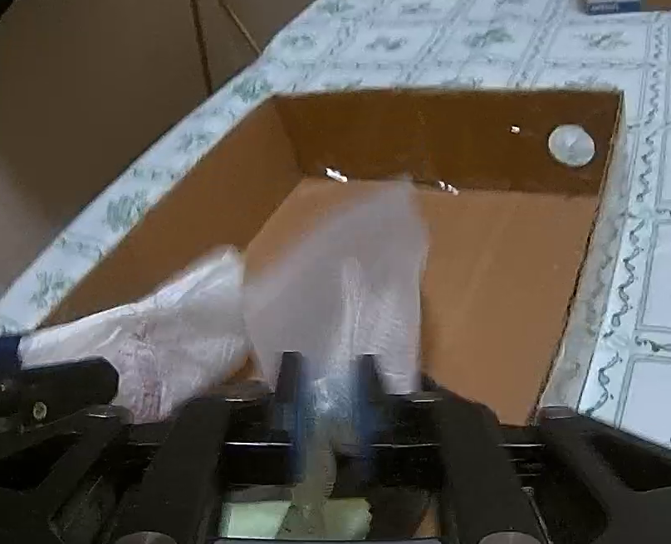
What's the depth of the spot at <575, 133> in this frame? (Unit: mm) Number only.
291

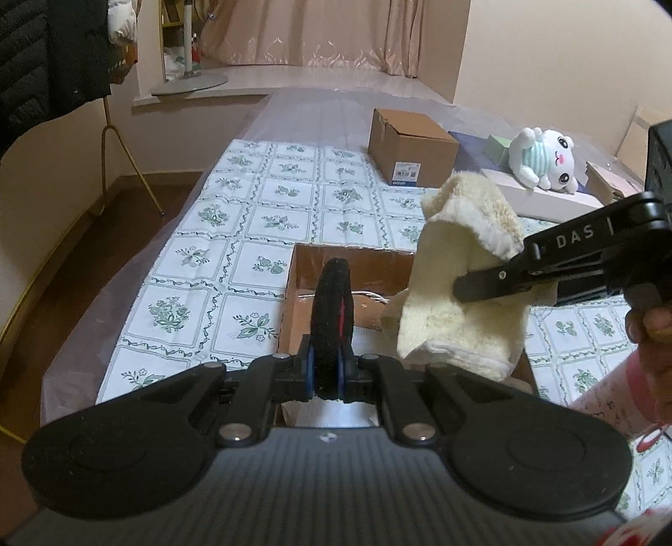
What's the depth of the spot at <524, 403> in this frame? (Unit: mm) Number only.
62

